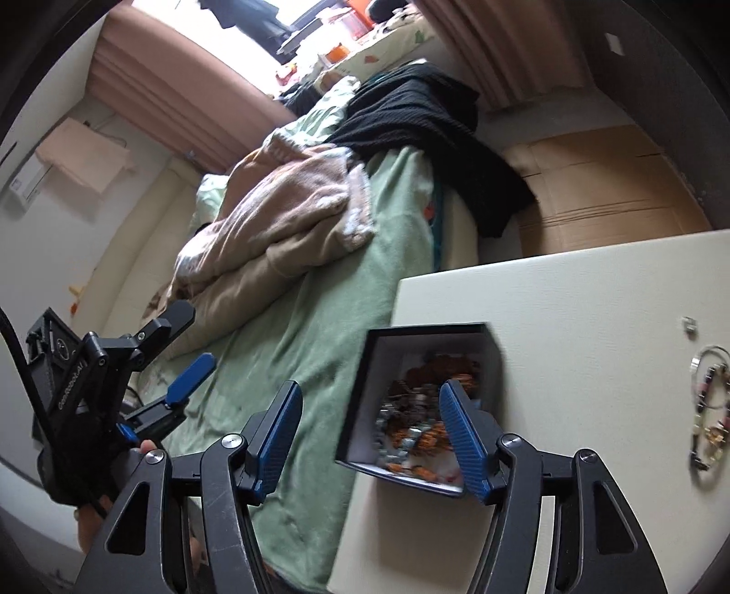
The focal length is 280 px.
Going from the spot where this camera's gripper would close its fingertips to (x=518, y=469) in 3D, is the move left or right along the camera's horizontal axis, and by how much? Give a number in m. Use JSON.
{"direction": "right", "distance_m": 0.041}

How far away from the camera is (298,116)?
4.499 ft

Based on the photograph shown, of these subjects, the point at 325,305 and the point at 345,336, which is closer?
the point at 345,336

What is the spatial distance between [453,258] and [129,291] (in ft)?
6.74

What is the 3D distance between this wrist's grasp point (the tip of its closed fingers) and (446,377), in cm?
8.4

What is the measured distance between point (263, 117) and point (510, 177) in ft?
4.95

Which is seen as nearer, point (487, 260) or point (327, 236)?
point (327, 236)

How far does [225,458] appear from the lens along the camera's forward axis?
68 millimetres

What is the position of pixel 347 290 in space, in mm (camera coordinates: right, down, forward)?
(-28, -32, 377)

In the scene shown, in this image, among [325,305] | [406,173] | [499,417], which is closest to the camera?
[499,417]

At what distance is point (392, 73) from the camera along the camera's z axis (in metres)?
0.82

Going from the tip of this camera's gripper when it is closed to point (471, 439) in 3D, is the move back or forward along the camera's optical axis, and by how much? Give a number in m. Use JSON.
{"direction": "back", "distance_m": 0.048}

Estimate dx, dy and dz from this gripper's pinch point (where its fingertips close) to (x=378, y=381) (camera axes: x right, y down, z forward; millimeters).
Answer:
(7, 20, 106)

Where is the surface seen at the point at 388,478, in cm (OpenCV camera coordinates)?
(1.3, 10.8, 16.4)

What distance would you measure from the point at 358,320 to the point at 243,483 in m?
0.28

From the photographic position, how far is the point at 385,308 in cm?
33.2

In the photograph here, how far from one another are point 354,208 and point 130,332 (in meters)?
1.91

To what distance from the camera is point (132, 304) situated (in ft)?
4.74

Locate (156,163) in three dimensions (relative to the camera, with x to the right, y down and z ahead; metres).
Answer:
(-1.730, -1.228, 1.552)

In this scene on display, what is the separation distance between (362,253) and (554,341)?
28.6 cm

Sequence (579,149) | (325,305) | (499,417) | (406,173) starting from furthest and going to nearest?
(579,149)
(406,173)
(325,305)
(499,417)

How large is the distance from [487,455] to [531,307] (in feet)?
0.59

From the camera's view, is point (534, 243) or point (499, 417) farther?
point (534, 243)

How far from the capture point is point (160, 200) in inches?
63.64

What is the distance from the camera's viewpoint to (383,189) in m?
0.44

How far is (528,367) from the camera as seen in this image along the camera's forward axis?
193 mm

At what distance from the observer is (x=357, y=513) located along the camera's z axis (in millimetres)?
215
